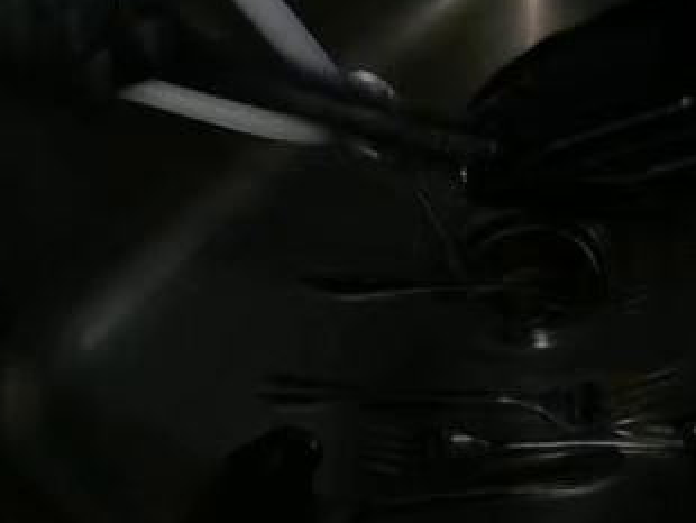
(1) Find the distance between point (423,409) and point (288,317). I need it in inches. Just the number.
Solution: 3.1
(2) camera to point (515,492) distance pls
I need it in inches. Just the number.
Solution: 14.6
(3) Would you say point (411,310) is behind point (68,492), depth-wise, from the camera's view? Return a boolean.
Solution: true
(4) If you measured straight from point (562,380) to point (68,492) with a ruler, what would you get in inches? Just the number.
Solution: 8.4
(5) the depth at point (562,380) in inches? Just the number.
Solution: 15.7
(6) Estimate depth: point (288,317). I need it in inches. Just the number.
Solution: 16.9
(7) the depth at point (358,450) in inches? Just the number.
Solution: 15.4
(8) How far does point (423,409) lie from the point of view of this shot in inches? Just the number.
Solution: 15.7
